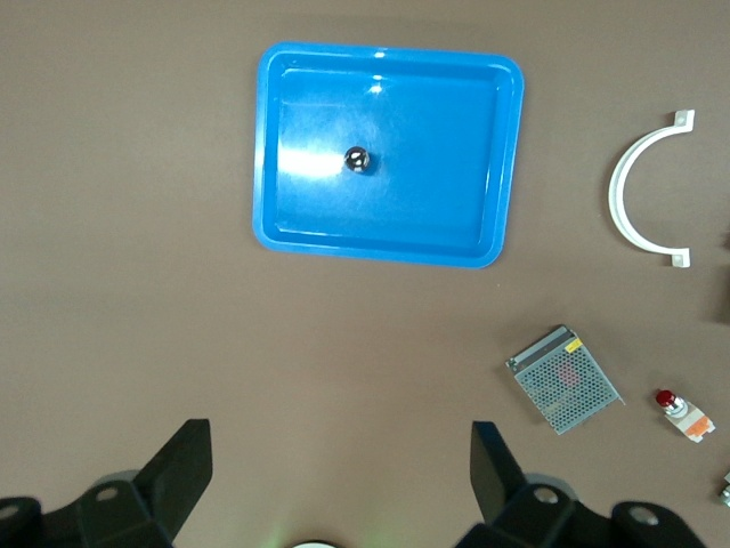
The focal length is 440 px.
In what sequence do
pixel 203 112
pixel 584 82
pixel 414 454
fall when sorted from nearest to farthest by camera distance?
pixel 584 82 → pixel 203 112 → pixel 414 454

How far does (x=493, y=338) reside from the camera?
0.63 meters

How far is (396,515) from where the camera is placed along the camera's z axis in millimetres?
693

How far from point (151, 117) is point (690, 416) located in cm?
85.3

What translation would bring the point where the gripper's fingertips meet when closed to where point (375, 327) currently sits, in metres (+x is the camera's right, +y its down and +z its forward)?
(0.021, 0.007, 0.474)

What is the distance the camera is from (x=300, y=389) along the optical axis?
2.175 feet

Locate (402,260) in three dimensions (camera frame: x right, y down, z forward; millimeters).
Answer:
(44, -24, 587)

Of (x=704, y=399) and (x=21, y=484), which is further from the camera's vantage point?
(x=21, y=484)

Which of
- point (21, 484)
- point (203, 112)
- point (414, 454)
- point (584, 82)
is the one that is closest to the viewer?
point (584, 82)

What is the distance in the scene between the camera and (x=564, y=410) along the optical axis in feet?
2.00

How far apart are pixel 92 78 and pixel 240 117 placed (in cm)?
21.0

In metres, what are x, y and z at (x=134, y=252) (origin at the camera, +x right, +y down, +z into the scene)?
(-0.341, -0.038, 0.639)

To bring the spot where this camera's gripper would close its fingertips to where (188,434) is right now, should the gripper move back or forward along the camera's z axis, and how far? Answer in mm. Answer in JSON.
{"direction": "back", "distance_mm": 28}

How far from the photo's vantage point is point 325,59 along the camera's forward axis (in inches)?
21.95

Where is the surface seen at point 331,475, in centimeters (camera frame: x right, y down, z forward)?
(-5.8, 30.6, 68.7)

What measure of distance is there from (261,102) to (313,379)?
15.41 inches

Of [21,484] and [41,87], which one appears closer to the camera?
[41,87]

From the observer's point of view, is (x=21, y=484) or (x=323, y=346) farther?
(x=21, y=484)

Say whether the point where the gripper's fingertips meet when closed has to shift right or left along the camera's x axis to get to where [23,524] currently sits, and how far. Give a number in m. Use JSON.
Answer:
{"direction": "left", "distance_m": 0.064}

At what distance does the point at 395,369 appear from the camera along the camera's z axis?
648 mm

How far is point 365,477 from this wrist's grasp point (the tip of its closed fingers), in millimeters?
575

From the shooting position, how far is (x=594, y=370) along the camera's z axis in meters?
0.59

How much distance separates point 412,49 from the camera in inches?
21.32

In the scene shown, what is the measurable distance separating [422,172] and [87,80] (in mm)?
475

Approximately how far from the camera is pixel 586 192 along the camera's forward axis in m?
0.58

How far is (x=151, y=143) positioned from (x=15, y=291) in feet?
1.03

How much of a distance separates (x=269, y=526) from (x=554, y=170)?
0.69m
